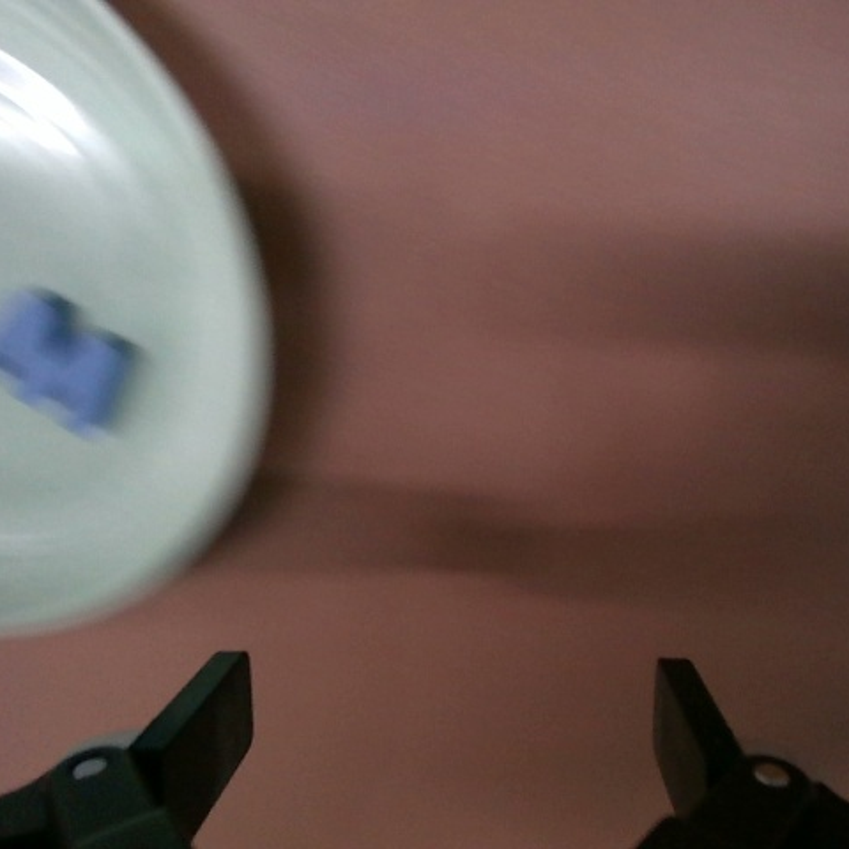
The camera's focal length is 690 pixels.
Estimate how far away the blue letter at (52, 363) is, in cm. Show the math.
Actual span ≈ 2.7 cm
Edges: (26, 404), (79, 324)
Apparent span = √((79 - 26)² + (404 - 324)²) = 96 px
Depth = focal length · actual span / apparent span = 690 · 2.7 / 96 = 19.4 cm
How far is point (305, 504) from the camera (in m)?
0.224
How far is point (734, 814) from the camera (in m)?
0.095
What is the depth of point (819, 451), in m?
0.219
